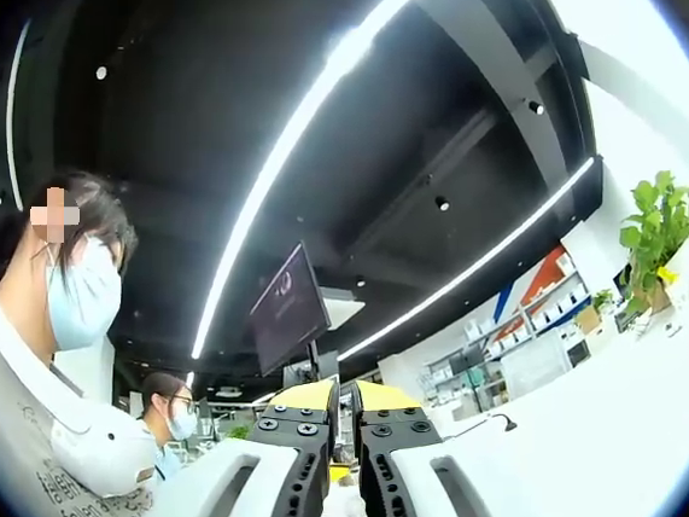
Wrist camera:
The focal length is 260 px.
Input: Who is nearer to the camera, the point at (474, 108) or the point at (480, 349)?
Output: The point at (474, 108).
Input: At what distance from the camera does the point at (502, 100) appear?
Output: ~1.78 metres.
Input: depth from camera for the point at (513, 186)
Output: ~2.95 metres.
Input: Let me check the distance from the point at (502, 100) to the point at (480, 349).
Output: ~3.55 metres.
